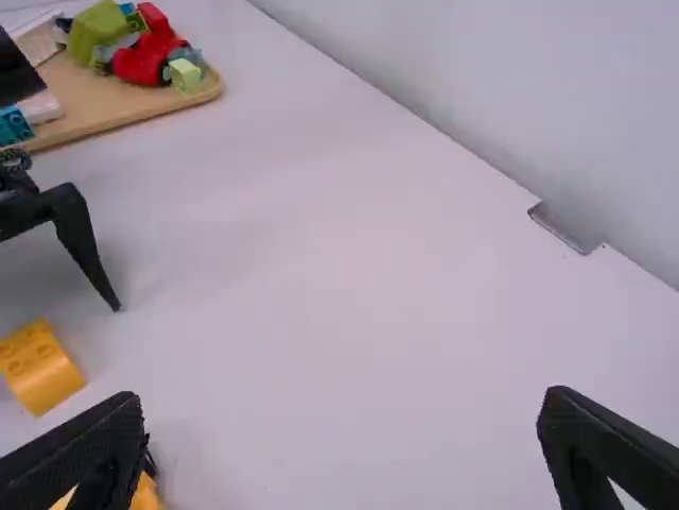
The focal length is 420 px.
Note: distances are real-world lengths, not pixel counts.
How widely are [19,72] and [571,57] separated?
41.4cm

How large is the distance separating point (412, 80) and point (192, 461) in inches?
18.03

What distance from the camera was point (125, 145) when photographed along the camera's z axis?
0.421 metres

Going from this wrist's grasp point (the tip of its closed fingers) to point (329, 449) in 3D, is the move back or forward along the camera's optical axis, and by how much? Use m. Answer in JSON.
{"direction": "forward", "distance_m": 0.151}

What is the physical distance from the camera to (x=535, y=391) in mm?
276

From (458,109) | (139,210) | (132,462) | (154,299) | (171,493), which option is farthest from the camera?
(458,109)

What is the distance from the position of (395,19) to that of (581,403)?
0.508 meters

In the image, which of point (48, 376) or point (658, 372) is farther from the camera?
point (658, 372)

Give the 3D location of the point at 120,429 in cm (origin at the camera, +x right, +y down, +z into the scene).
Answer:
(-4.6, 3.5, 8.5)

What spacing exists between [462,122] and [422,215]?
15.8 cm

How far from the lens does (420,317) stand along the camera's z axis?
1.011ft

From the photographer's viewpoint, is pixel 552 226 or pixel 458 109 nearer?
pixel 552 226

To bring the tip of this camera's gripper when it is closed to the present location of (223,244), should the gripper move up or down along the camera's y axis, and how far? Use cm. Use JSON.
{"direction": "up", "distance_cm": 4.7}

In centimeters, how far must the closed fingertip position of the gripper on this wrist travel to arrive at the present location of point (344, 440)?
17.1

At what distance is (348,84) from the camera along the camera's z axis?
1.718ft

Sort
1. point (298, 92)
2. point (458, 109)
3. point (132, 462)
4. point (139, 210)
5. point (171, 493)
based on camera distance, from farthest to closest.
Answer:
point (298, 92)
point (458, 109)
point (139, 210)
point (171, 493)
point (132, 462)

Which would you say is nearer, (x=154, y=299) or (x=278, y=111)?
(x=154, y=299)

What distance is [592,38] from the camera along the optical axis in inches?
12.99

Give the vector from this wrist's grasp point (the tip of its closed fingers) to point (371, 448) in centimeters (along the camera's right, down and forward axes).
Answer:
(1.8, 7.8, 15.2)

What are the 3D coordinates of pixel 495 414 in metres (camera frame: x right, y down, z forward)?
(0.099, 0.099, 0.264)

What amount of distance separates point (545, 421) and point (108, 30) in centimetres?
57.7

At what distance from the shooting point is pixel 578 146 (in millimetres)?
374

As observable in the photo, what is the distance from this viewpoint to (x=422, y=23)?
0.455 meters

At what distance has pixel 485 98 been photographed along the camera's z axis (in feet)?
1.415

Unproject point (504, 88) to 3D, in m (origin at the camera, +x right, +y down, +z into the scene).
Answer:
(0.162, -0.169, 0.409)

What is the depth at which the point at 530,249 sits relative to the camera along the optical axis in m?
0.359
